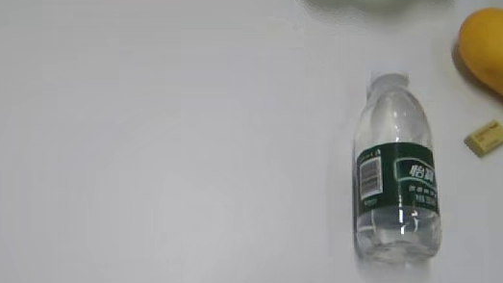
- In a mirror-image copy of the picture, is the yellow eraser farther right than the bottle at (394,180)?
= no
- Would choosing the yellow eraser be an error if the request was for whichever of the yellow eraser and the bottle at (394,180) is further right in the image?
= no
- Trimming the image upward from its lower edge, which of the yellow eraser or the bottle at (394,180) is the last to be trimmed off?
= the yellow eraser
